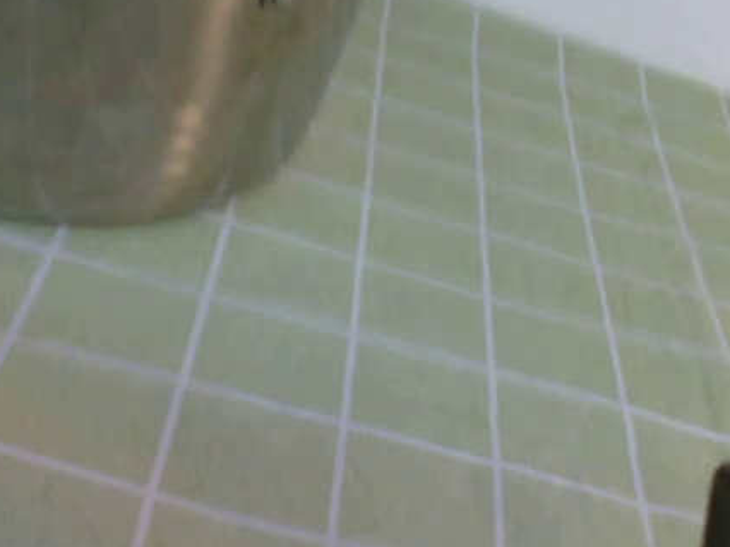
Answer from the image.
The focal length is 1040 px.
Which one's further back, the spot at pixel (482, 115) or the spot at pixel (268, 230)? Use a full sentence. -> From the camera's viewpoint, the farther of the spot at pixel (482, 115) and the spot at pixel (268, 230) is the spot at pixel (482, 115).
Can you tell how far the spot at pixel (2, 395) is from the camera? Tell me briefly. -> The depth of the spot at pixel (2, 395) is 275 mm.
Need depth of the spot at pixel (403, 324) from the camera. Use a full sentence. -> From the lens, the spot at pixel (403, 324) is about 351 mm away.
